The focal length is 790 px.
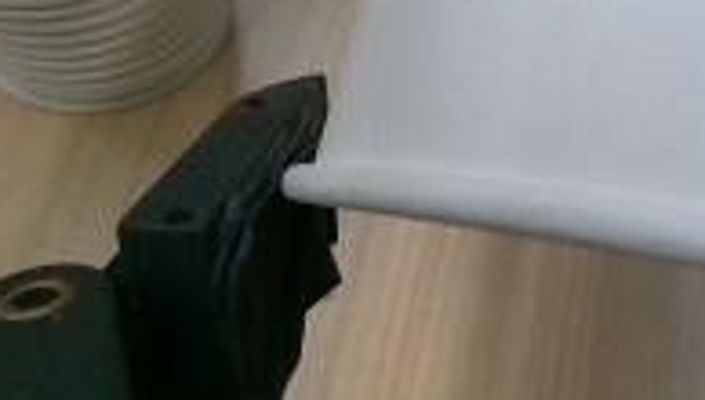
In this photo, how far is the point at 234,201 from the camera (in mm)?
79

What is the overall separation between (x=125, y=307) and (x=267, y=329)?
0.014 metres

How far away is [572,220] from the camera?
0.059 meters

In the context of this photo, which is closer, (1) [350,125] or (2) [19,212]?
(1) [350,125]

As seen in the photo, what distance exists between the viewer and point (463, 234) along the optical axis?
0.218 metres

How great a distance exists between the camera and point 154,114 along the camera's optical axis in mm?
235

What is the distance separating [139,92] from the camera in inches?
9.13

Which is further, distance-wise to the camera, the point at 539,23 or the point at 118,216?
the point at 118,216

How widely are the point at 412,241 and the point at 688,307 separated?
3.06 inches

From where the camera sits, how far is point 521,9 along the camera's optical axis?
6.5 centimetres

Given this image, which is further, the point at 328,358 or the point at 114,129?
the point at 114,129

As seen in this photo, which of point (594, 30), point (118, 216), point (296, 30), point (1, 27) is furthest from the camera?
point (296, 30)

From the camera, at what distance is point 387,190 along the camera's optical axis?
0.220ft

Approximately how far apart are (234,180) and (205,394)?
0.068 ft

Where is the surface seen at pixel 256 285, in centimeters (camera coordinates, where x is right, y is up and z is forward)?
(-0.9, -0.8, 8.2)

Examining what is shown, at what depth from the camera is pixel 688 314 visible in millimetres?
206

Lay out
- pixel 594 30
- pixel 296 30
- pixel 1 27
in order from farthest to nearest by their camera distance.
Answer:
pixel 296 30, pixel 1 27, pixel 594 30

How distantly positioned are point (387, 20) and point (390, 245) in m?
0.145

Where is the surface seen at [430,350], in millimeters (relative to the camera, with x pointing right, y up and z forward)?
(21, -38, 206)

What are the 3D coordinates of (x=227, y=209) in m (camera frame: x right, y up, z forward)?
(-0.011, -0.001, 0.079)

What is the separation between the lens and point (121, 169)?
229 millimetres

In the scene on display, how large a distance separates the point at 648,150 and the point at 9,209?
199 millimetres

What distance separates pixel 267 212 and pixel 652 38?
42 mm
